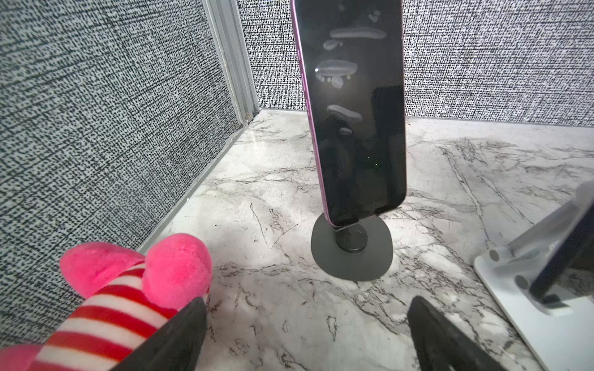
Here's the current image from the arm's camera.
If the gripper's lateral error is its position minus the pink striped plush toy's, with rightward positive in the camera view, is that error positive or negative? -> positive
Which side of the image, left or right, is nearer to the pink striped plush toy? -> left
